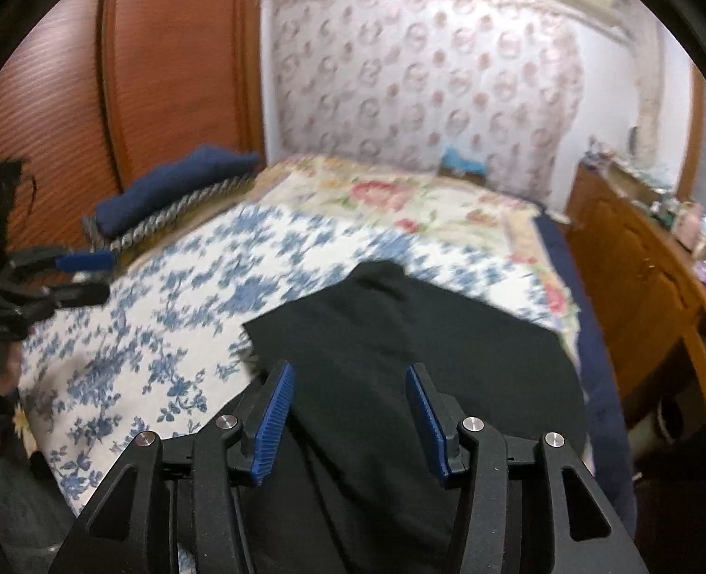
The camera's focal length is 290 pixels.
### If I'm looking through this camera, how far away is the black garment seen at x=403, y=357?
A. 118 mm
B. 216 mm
B

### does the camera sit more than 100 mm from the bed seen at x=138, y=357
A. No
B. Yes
B

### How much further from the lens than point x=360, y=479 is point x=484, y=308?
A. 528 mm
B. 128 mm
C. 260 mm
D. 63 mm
B

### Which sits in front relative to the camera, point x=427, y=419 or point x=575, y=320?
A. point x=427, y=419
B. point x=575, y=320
A

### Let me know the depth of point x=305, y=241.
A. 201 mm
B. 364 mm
B

